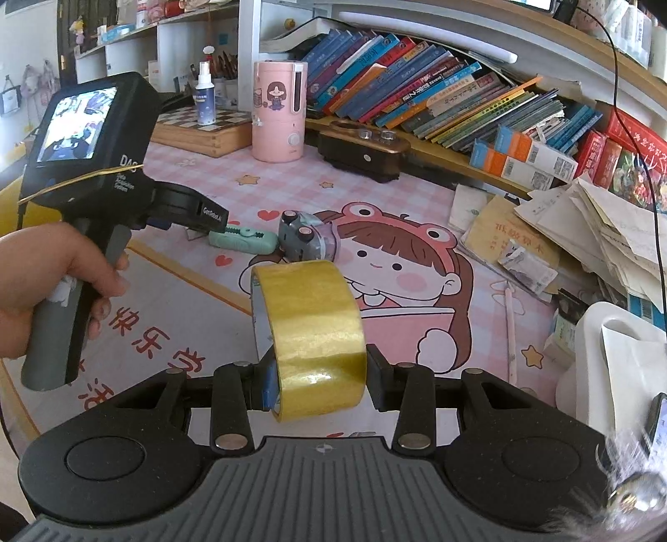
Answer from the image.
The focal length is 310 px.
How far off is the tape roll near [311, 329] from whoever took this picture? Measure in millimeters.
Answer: I'd estimate 121 millimeters.
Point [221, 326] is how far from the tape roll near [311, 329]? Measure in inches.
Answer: The distance is about 5.1 inches.
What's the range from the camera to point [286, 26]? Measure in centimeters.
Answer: Somewhere near 54.5 centimeters.
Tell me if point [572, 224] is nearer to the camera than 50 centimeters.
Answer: Yes
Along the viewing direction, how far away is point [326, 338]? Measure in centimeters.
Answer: Somewhere near 12.2 centimeters.
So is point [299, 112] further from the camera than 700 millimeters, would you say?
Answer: No
